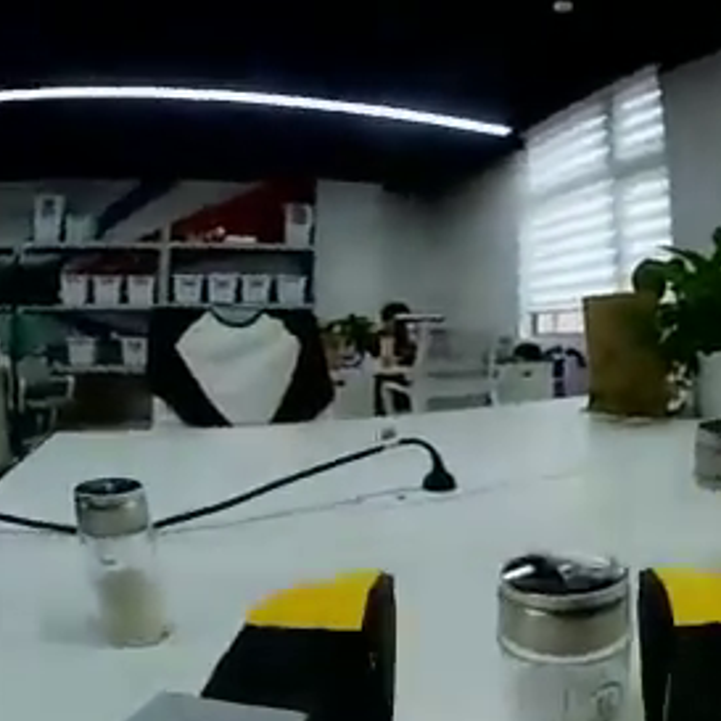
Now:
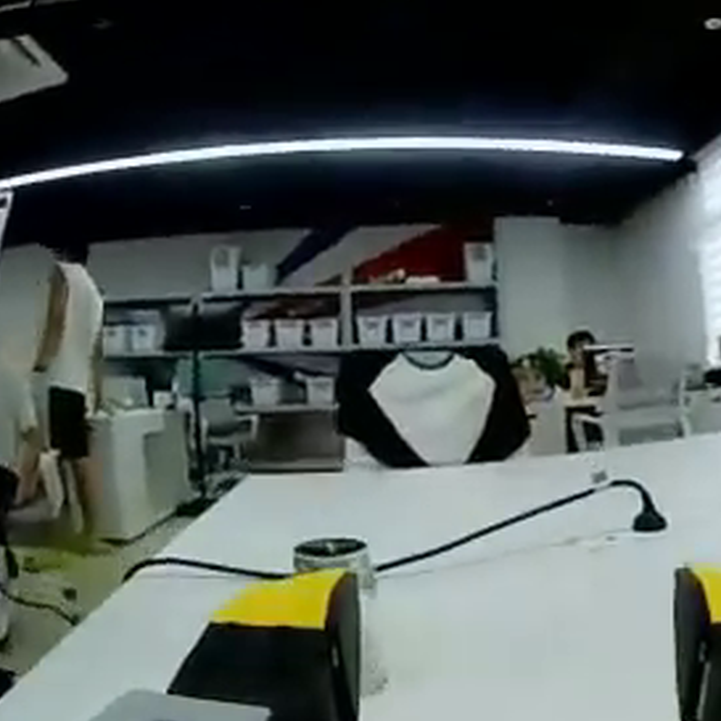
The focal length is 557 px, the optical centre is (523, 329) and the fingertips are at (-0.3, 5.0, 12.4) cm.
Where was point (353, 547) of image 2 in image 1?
[128, 485]
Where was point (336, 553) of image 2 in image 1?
[112, 491]
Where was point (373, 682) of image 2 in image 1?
[156, 630]
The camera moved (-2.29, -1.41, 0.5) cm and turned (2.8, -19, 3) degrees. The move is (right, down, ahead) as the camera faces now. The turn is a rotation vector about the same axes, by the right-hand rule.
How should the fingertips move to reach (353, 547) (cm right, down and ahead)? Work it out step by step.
Same point in image 1: (128, 485)
Lens distortion: too large to triangulate
Depth ~ 28.2 cm
Right of the camera ~ -9.5 cm
Down from the camera ~ 12.1 cm
From the fingertips = (right, down, depth) - fingertips = (-9.5, 12.1, 28.2) - (-0.3, 5.0, 12.4) = (-9.2, 7.1, 15.8) cm
Between the fingers? no
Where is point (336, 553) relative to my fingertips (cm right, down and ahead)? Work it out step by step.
Same point in image 1: (112, 491)
Lens distortion: too large to triangulate
Depth ~ 27.2 cm
Right of the camera ~ -10.1 cm
Down from the camera ~ 12.1 cm
From the fingertips = (right, down, depth) - fingertips = (-10.1, 12.1, 27.2) - (-0.3, 5.0, 12.4) = (-9.8, 7.1, 14.8) cm
Between the fingers? no
